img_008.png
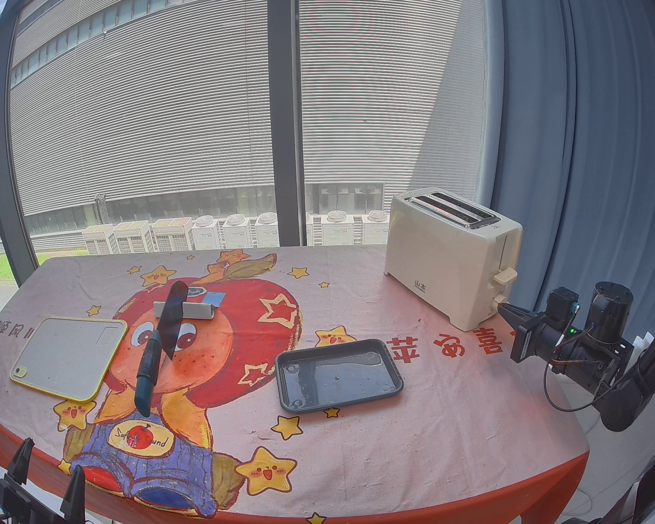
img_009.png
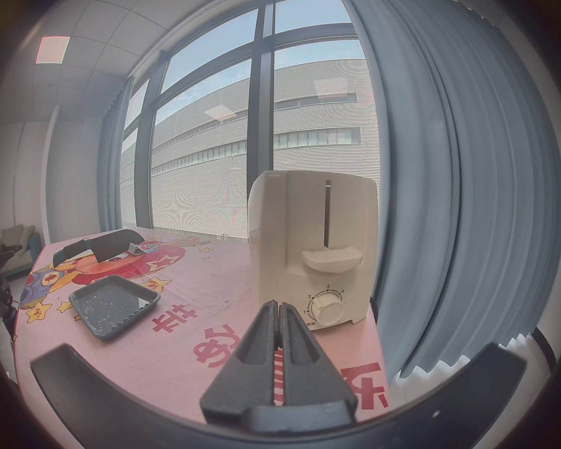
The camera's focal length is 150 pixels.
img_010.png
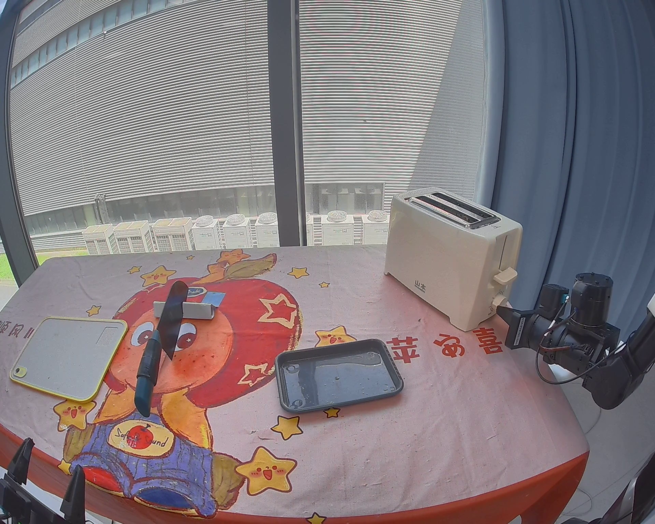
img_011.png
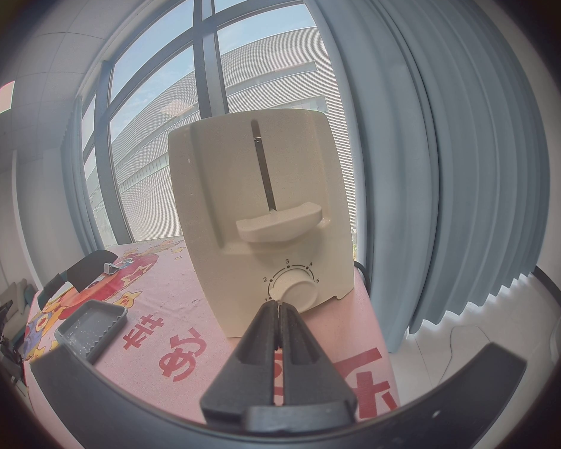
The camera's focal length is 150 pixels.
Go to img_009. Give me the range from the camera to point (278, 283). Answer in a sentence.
It's 11.7 cm away.
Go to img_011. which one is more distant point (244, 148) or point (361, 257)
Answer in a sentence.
I think point (361, 257).
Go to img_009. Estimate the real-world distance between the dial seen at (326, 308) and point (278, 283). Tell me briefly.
About 4.4 cm, straight-line.
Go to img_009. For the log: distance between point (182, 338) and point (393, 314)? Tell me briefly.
roughly 56.8 cm
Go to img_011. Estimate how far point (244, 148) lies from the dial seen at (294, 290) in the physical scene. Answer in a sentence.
My estimate is 8.8 cm.
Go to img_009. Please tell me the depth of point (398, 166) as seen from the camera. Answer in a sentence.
Point (398, 166) sits about 37.5 cm away.
